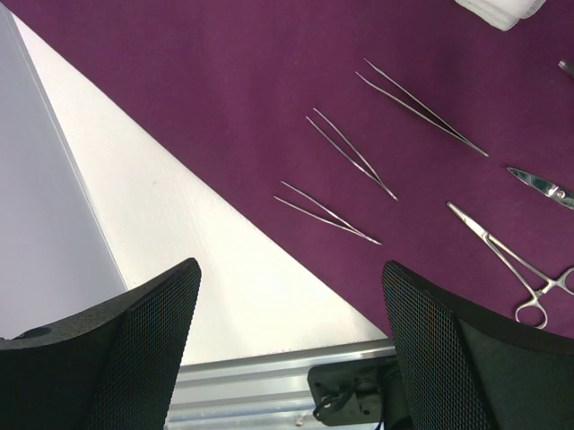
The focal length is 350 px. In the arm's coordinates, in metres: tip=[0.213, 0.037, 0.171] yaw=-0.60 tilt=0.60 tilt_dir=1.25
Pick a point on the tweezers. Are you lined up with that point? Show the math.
Tweezers: pixel (441, 123)
Going straight down, the gripper lands at: (326, 189)
Error right in the picture ≈ 0.086 m
Error up in the picture ≈ 0.057 m
Picture right, in the arm's axes = (cos(yaw), sin(yaw)) = (cos(-0.60), sin(-0.60)) = (0.825, -0.565)
Picture up, in the arm's axes = (-sin(yaw), cos(yaw)) = (0.565, 0.825)
Move = error right × picture right + error up × picture up = 0.086 × (0.825, -0.565) + 0.057 × (0.565, 0.825) = (0.103, -0.002) m
New position = tip + move = (0.213, 0.037) + (0.103, -0.002) = (0.316, 0.035) m
Length of the move = √(0.103² + (-0.002)²) = 0.103 m
Lined up (within 0.02 m)? 0.103 ≥ 0.02, so no
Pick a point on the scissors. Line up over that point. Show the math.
Scissors: pixel (489, 239)
Going straight down, the gripper lands at: (326, 189)
Error right in the picture ≈ 0.136 m
Error up in the picture ≈ -0.036 m
Picture right, in the arm's axes = (cos(yaw), sin(yaw)) = (cos(-0.60), sin(-0.60)) = (0.825, -0.565)
Picture up, in the arm's axes = (-sin(yaw), cos(yaw)) = (0.565, 0.825)
Move = error right × picture right + error up × picture up = 0.136 × (0.825, -0.565) + (-0.036) × (0.565, 0.825) = (0.092, -0.107) m
New position = tip + move = (0.213, 0.037) + (0.092, -0.107) = (0.305, -0.070) m
Length of the move = √(0.092² + (-0.107)²) = 0.141 m
Lined up already (within 0.02 m)? 0.141 ≥ 0.02, so no
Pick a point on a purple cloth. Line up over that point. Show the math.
Purple cloth: pixel (221, 78)
Going straight down, the gripper lands at: (326, 189)
Error right in the picture ≈ -0.089 m
Error up in the picture ≈ 0.089 m
Picture right, in the arm's axes = (cos(yaw), sin(yaw)) = (cos(-0.60), sin(-0.60)) = (0.825, -0.565)
Picture up, in the arm's axes = (-sin(yaw), cos(yaw)) = (0.565, 0.825)
Move = error right × picture right + error up × picture up = -0.089 × (0.825, -0.565) + 0.089 × (0.565, 0.825) = (-0.023, 0.124) m
New position = tip + move = (0.213, 0.037) + (-0.023, 0.124) = (0.190, 0.161) m
Length of the move = √((-0.023)² + 0.124²) = 0.126 m
Lined up already (within 0.02 m)? 0.126 ≥ 0.02, so no
